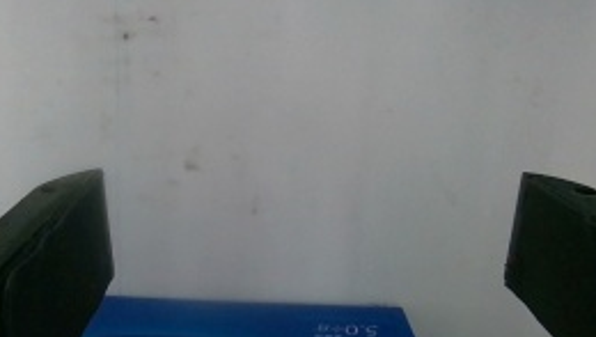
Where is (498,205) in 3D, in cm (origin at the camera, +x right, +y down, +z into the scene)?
(10.7, 2.0, 27.7)

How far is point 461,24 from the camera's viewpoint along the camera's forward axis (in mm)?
257

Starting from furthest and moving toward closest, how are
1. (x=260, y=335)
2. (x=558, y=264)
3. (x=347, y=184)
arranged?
(x=347, y=184), (x=260, y=335), (x=558, y=264)

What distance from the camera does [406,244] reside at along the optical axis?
280 millimetres

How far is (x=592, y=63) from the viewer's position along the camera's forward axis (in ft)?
0.87

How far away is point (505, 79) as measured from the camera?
0.26 m

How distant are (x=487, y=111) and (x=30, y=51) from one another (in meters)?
0.24

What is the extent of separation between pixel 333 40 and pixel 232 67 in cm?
5.4

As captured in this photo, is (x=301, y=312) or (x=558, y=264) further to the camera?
(x=301, y=312)

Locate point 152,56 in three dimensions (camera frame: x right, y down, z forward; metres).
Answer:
(-0.076, -0.059, 0.254)

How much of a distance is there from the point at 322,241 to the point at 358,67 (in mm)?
96

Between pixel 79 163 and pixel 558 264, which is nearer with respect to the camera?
pixel 558 264

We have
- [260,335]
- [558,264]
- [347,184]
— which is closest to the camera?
[558,264]

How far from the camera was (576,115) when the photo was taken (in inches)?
10.61

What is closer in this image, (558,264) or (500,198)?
(558,264)

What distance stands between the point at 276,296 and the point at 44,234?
8.82 inches

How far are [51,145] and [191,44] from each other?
9.5 centimetres

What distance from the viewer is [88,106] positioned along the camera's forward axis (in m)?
0.26

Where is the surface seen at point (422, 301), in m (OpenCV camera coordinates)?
(0.070, 0.075, 0.287)

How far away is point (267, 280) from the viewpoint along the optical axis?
0.924ft

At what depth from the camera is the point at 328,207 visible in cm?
27.4

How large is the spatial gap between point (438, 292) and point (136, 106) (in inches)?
7.71

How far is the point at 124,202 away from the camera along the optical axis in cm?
27.0
